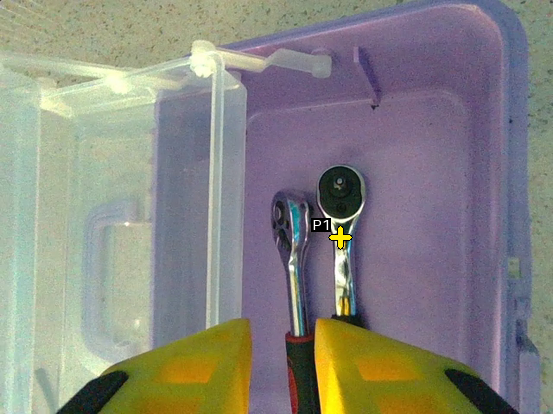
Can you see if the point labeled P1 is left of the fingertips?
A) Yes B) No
B)
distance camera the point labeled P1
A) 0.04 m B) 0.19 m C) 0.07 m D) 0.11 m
B)
